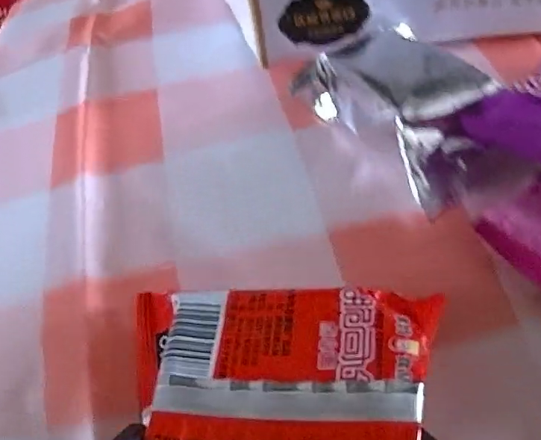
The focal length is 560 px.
Pixel x=180, y=57 and pixel x=20, y=272: which is further from the camera?
A) pixel x=180, y=57 B) pixel x=20, y=272
Answer: A)
Pixel x=43, y=208 and pixel x=129, y=412: which is further from the camera?
A) pixel x=43, y=208 B) pixel x=129, y=412
Answer: A)
Pixel x=150, y=104 and pixel x=360, y=236: which is further from the camera?
A) pixel x=150, y=104 B) pixel x=360, y=236
Answer: A)
How far are pixel x=20, y=272 and pixel x=150, y=104 from each other?
A) 10.3cm B) 14.8cm C) 21.2cm
Answer: A)
What depth would a depth sensor at the camera report for pixel x=401, y=393?
A) 6.3cm B) 3.3cm C) 1.7cm D) 12.2cm
Answer: D)
